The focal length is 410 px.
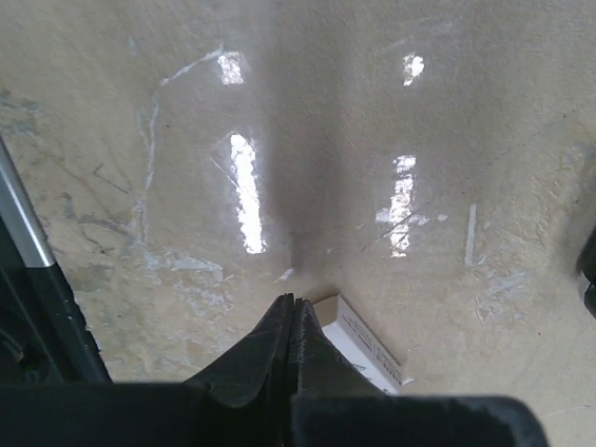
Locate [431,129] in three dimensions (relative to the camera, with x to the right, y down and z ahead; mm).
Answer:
(42, -30, 129)

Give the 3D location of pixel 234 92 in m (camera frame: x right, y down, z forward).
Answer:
(-0.019, -0.040, 0.128)

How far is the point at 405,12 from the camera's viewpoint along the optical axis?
114 mm

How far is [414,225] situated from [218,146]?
0.073 m

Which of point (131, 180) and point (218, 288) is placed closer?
point (131, 180)

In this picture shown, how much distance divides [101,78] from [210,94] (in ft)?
0.109

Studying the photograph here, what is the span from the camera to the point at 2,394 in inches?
1.30

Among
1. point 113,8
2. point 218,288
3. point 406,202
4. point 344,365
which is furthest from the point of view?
point 218,288

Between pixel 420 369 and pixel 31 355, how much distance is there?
16.9cm

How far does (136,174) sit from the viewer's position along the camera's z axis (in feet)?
0.473

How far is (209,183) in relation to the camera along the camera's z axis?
14.4 centimetres

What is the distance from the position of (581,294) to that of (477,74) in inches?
3.57

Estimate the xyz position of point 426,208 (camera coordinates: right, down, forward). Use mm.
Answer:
(45, -5, 143)

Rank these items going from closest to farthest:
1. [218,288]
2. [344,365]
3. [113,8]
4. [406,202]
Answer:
[344,365]
[113,8]
[406,202]
[218,288]

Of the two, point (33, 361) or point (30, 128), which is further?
point (33, 361)

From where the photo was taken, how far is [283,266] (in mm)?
159

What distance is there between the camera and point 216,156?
0.139 meters

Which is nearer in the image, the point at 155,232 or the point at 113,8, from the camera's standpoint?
the point at 113,8

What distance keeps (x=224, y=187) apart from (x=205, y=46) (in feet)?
0.147

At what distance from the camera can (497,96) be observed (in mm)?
123

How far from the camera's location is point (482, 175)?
136mm

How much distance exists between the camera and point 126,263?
0.163 m

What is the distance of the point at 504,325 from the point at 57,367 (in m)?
0.198
